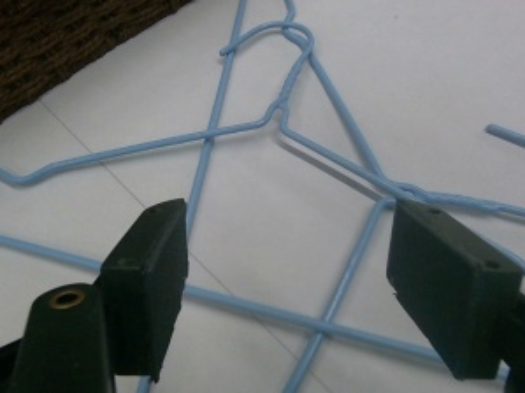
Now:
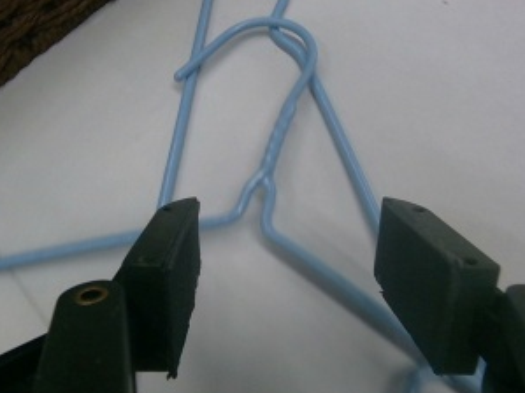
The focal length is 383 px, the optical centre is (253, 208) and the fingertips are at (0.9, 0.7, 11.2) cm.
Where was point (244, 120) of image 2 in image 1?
[267, 77]
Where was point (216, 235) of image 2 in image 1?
[247, 140]
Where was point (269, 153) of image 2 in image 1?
[284, 89]
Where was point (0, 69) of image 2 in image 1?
[96, 48]
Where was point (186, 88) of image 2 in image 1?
[227, 62]
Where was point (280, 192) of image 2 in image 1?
[291, 113]
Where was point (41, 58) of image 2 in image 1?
[121, 46]
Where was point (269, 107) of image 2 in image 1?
[283, 71]
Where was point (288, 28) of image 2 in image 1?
[295, 28]
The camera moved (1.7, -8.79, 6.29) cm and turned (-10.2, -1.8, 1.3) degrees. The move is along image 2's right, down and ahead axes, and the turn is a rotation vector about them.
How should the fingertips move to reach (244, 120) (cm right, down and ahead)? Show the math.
In image 1: (267, 77)
Lens distortion: small
Without the rotation = (267, 77) rotated by (10.2, 1.8, -1.3) degrees = (277, -6)
Parallax in y = -6 - 120 = -126 px
Pixels from centre = -6 - 208 = -214 px
Depth = (focal length * move down - pixels from centre * move ahead) / parallax = (383 * (-8.79) - (-214) * 6.29) / (-126) = (-3366.57 - (-1346.06)) / (-126) = -2020.51 / (-126) = 16.0 cm
Right of the camera = (x - centre x) * depth / focal length = (244 - 253) * 16.0 / 383 = -0.4 cm
Down from the camera = (y - centre y) * depth / focal length = (120 - 208) * 16.0 / 383 = -3.7 cm
Offset = (right, down, depth) - fingertips = (-0.4, -3.7, 16.0) - (0.9, 0.7, 11.2) = (-1.3, -4.4, 4.8) cm
Between the fingers? no
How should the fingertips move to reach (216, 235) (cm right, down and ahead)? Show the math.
In image 1: (247, 140)
Lens distortion: small
Without the rotation = (247, 140) rotated by (10.2, 1.8, -1.3) degrees = (257, 67)
Parallax in y = 67 - 235 = -168 px
Pixels from centre = 67 - 208 = -141 px
Depth = (focal length * move down - pixels from centre * move ahead) / parallax = (383 * (-8.79) - (-141) * 6.29) / (-168) = (-3366.57 - (-886.89)) / (-168) = -2479.68 / (-168) = 14.8 cm
Right of the camera = (x - centre x) * depth / focal length = (216 - 253) * 14.8 / 383 = -1.4 cm
Down from the camera = (y - centre y) * depth / focal length = (235 - 208) * 14.8 / 383 = 1.0 cm
Offset = (right, down, depth) - fingertips = (-1.4, 1.0, 14.8) - (0.9, 0.7, 11.2) = (-2.3, 0.3, 3.6) cm
Between the fingers? no
